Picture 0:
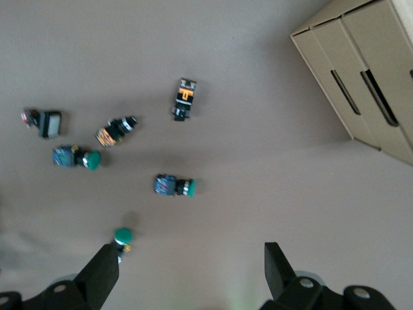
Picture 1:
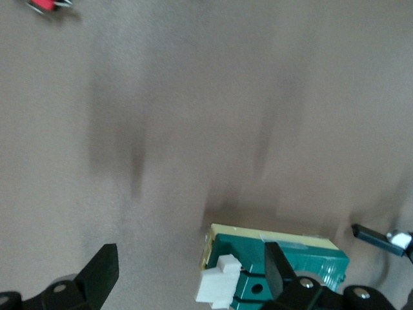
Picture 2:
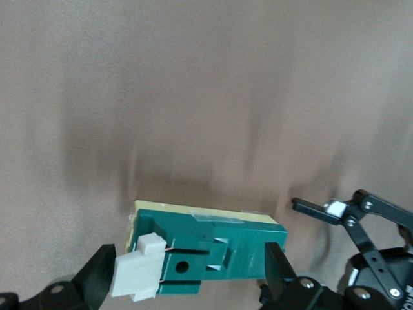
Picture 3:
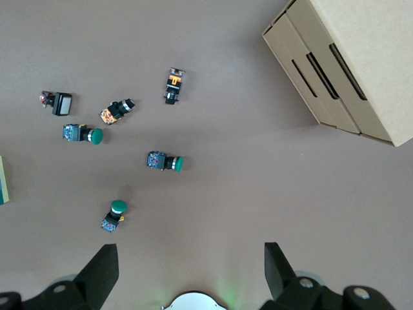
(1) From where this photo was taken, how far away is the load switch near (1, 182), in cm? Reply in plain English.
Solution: In camera coordinates, the load switch near (1, 182) has a depth of 60cm.
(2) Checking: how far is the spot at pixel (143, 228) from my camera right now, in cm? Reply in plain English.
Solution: The z-distance from the camera to the spot at pixel (143, 228) is 65cm.
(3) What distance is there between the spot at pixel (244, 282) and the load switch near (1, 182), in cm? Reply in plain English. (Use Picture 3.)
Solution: distance from the spot at pixel (244, 282) to the load switch near (1, 182) is roughly 68cm
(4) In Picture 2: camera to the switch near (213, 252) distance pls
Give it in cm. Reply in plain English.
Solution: From where the picture was taken, the switch near (213, 252) is about 17cm away.
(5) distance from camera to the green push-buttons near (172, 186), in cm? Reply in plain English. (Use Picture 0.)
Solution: Judging by eye, the green push-buttons near (172, 186) is 50cm from the camera.
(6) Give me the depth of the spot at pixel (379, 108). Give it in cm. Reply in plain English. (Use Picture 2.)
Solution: The range from the camera to the spot at pixel (379, 108) is 24cm.
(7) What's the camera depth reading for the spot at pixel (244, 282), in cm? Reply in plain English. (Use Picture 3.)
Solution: The camera's distance to the spot at pixel (244, 282) comes out to 69cm.
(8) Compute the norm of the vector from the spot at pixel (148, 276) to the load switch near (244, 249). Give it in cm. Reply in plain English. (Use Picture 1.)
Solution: Going straight from the spot at pixel (148, 276) to the load switch near (244, 249) covers 9cm.
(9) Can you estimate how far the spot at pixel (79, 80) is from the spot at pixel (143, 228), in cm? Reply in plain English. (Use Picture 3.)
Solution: From the spot at pixel (143, 228) to the spot at pixel (79, 80) it is 39cm.
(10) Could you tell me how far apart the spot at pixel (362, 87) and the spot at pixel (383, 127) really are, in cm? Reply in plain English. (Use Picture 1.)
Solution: The segment joining the spot at pixel (362, 87) and the spot at pixel (383, 127) has a length of 4cm.
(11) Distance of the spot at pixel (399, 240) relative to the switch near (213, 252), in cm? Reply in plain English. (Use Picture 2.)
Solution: The vector from the switch near (213, 252) to the spot at pixel (399, 240) has a length of 26cm.
